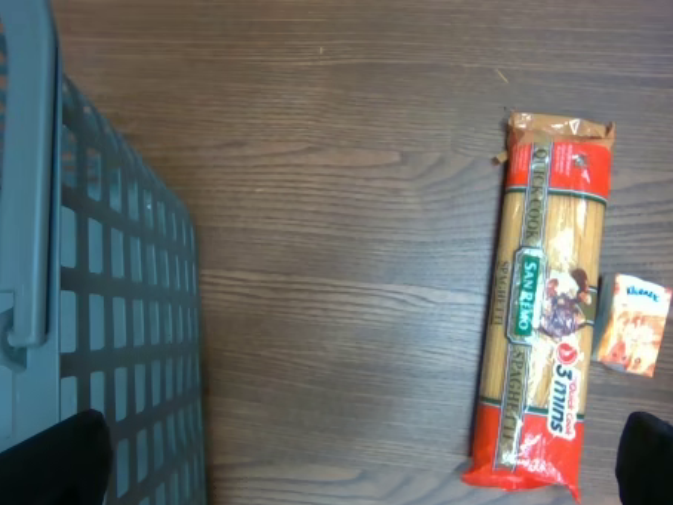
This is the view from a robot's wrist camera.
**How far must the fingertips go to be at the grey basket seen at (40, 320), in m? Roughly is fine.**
0.13 m.

